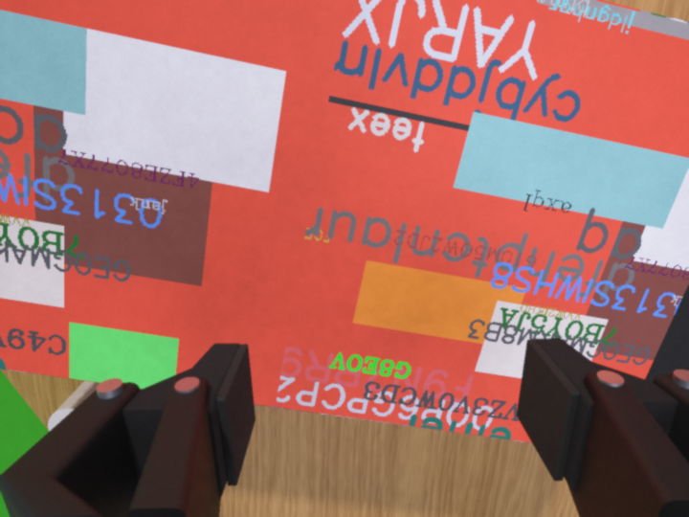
Check: the spot at pixel <98, 88> nearer than 0.077 metres to camera? Answer: no
Estimate depth: the spot at pixel <592, 221>. Tell me briefly. Answer: Estimated at 0.147 metres.
How much distance separates the camera from the box at <342, 194>? Tell me briefly. Answer: That's 0.141 metres.
Please tell me the depth of the spot at pixel <369, 78> as seen from the camera. Tell me briefly. Answer: About 0.131 metres.
At what distance from the camera does the spot at pixel <384, 375> appear? Tell me briefly. Answer: Depth: 0.163 metres.
